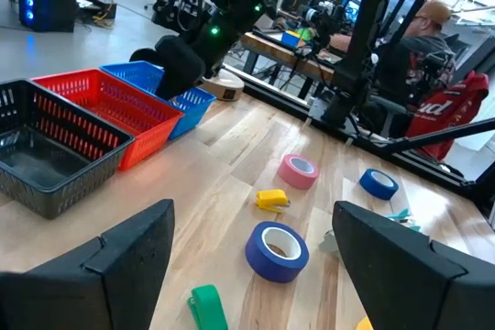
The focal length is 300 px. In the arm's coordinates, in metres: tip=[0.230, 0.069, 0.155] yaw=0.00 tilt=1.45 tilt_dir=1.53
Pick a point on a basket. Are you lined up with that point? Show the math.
Basket: at (23, 138)
Going straight down, the gripper lands: below the picture
Offset right in the picture ≈ -0.214 m
Offset up in the picture ≈ 0.226 m
Picture right, in the arm's axes = (cos(yaw), sin(yaw)) = (cos(0.00), sin(0.00)) = (1.000, 0.000)
Picture up, in the arm's axes = (-sin(yaw), cos(yaw)) = (0.000, 1.000)
Move = offset right * picture right + offset up * picture up = -0.214 * (1.000, 0.000) + 0.226 * (0.000, 1.000) = (-0.214, 0.226) m
Goal = tip + move = (0.230, 0.069) + (-0.214, 0.226) = (0.016, 0.295) m
Length of the move = sqrt((-0.214)^2 + 0.226^2) = 0.311 m
Lined up (within 0.02 m)? 0.311 >= 0.02, so no
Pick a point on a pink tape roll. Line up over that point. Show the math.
Pink tape roll: at (298, 172)
Going straight down, the gripper lands: below the picture
Offset right in the picture ≈ 0.139 m
Offset up in the picture ≈ 0.312 m
Picture right, in the arm's axes = (cos(yaw), sin(yaw)) = (cos(0.00), sin(0.00)) = (1.000, 0.000)
Picture up, in the arm's axes = (-sin(yaw), cos(yaw)) = (0.000, 1.000)
Move = offset right * picture right + offset up * picture up = 0.139 * (1.000, 0.000) + 0.312 * (0.000, 1.000) = (0.139, 0.312) m
Goal = tip + move = (0.230, 0.069) + (0.139, 0.312) = (0.369, 0.381) m
Length of the move = sqrt(0.139^2 + 0.312^2) = 0.342 m
Lined up before the move (within 0.02 m)? 0.342 >= 0.02, so no
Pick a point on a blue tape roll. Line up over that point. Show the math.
Blue tape roll: at (276, 267)
Going straight down, the gripper lands: below the picture
Offset right in the picture ≈ 0.083 m
Offset up in the picture ≈ 0.121 m
Picture right, in the arm's axes = (cos(yaw), sin(yaw)) = (cos(0.00), sin(0.00)) = (1.000, 0.000)
Picture up, in the arm's axes = (-sin(yaw), cos(yaw)) = (0.000, 1.000)
Move = offset right * picture right + offset up * picture up = 0.083 * (1.000, 0.000) + 0.121 * (0.000, 1.000) = (0.083, 0.121) m
Goal = tip + move = (0.230, 0.069) + (0.083, 0.121) = (0.313, 0.190) m
Length of the move = sqrt(0.083^2 + 0.121^2) = 0.147 m
Lined up before the move (within 0.02 m)? 0.147 >= 0.02, so no
